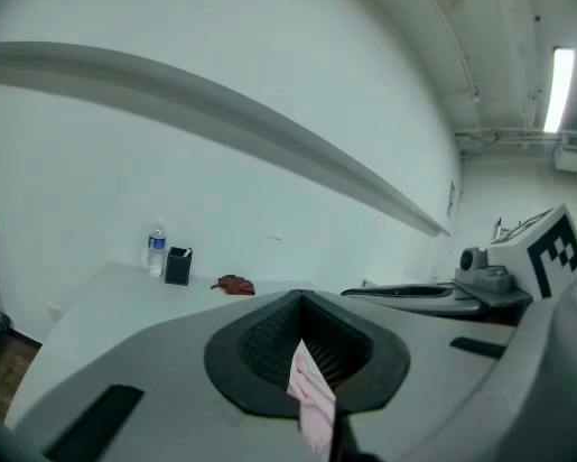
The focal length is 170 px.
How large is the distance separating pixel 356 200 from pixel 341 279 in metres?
0.57

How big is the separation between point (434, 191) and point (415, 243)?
66.7 cm

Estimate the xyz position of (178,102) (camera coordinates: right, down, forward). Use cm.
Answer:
(-44.6, -49.2, 49.4)

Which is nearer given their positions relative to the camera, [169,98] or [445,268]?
[169,98]

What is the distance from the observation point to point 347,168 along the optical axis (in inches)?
37.18

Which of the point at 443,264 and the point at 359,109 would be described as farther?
the point at 443,264

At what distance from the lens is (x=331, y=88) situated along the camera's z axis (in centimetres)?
62.1

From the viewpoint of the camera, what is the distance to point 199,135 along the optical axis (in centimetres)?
57.3

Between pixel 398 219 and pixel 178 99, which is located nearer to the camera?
pixel 178 99

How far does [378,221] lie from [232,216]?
1094 millimetres

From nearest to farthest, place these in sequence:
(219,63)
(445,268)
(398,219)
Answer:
1. (219,63)
2. (398,219)
3. (445,268)

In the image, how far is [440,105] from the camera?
1.40 metres

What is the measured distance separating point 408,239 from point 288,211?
60.69 inches

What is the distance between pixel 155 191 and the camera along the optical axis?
0.55m

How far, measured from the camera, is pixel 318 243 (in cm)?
99.3

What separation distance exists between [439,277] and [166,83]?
3884 mm

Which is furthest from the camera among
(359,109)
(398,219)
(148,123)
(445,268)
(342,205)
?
(445,268)

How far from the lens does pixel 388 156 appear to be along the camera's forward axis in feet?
2.99

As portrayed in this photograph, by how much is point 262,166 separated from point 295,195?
0.729ft

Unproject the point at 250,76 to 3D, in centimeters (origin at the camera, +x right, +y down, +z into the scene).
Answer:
(-14.5, -54.6, 45.7)

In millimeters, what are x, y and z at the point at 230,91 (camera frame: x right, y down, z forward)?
(-210, -475, 457)

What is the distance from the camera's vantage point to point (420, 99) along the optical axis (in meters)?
1.09

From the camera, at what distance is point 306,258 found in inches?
38.24
